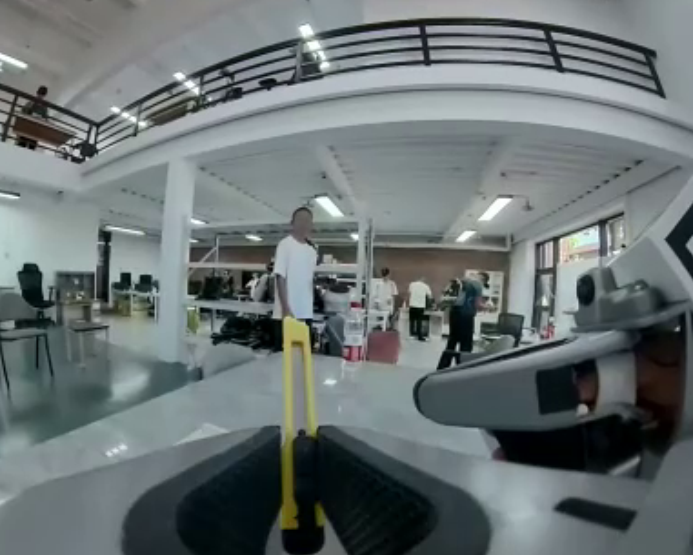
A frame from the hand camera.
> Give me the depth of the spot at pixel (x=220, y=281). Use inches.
121.8 in
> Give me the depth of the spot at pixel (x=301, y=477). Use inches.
3.7 in
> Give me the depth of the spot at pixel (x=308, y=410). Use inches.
4.4 in
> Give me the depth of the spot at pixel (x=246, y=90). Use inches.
109.4 in
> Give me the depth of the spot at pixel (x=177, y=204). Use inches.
102.6 in
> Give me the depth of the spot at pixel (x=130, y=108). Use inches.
120.6 in
